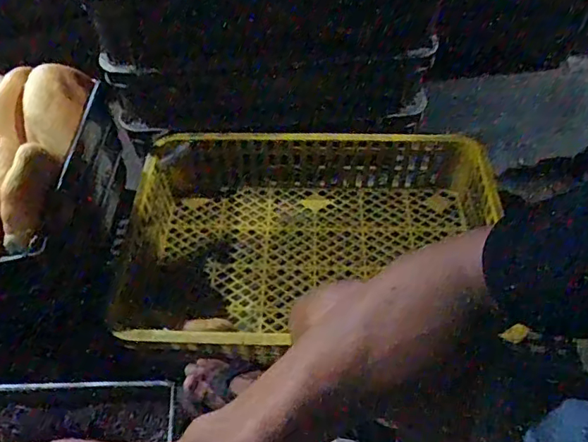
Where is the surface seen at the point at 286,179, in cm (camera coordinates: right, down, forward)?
(-1.4, -8.1, 103.3)

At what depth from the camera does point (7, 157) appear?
0.677 m

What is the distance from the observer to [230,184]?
1045 mm

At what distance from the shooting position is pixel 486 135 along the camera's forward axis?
0.982 metres

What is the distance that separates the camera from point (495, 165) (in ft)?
3.276

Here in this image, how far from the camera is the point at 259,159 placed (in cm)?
100.3

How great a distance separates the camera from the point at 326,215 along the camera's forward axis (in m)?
1.020

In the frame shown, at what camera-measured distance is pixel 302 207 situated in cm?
102.8

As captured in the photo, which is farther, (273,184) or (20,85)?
(273,184)

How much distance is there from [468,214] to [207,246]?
1.626 feet

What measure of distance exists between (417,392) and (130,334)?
17.73 inches

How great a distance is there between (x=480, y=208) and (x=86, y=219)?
69.4 cm

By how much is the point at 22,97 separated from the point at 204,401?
1.590 ft

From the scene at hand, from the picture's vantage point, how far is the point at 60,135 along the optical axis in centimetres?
74.5

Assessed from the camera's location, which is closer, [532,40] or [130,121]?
[532,40]

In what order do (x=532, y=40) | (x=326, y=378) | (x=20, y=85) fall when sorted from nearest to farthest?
(x=326, y=378)
(x=20, y=85)
(x=532, y=40)

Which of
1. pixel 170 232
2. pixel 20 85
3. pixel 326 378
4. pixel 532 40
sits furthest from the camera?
pixel 170 232

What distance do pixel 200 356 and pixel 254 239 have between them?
28.9 centimetres

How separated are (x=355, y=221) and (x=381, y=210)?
0.058 meters

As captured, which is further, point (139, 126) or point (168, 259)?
point (139, 126)

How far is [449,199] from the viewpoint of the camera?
39.64 inches

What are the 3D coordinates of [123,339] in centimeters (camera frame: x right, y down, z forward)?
(-23.7, 16.5, 73.6)

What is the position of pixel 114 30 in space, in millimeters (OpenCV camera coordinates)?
(-295, -313, 868)
